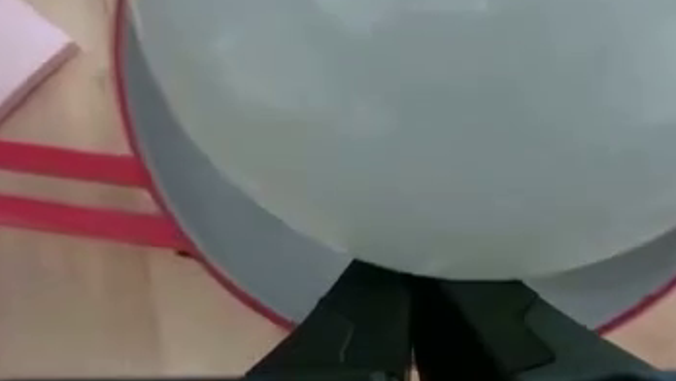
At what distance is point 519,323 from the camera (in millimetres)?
70

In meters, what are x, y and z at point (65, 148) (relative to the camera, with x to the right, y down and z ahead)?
(-0.104, -0.016, 0.245)

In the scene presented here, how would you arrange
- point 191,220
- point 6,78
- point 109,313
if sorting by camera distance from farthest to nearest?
point 6,78
point 109,313
point 191,220

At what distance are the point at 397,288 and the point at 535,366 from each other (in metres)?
0.02

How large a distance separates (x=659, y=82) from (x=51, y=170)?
8.81 inches

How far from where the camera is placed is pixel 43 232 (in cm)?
24.1

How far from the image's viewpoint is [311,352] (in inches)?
2.53

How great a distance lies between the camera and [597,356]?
0.06 m

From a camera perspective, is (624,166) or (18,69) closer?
(624,166)

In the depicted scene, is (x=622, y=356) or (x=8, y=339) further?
(x=8, y=339)

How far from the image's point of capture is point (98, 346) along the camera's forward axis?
0.742 ft

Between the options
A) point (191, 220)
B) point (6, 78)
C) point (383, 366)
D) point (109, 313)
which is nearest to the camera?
point (383, 366)

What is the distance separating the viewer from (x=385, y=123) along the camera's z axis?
0.257 ft

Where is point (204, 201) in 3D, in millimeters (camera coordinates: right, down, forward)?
(-24, 2, 117)

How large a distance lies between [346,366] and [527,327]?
21 mm

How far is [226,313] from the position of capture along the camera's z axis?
22.6 centimetres

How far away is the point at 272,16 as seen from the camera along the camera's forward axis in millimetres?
80

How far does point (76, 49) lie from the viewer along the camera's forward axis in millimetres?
265

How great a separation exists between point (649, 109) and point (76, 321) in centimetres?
20.9

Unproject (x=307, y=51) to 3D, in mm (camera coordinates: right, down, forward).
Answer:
(-4, -17, 79)

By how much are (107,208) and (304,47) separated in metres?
0.18

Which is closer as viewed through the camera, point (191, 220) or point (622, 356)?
point (622, 356)

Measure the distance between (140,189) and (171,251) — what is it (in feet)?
0.09
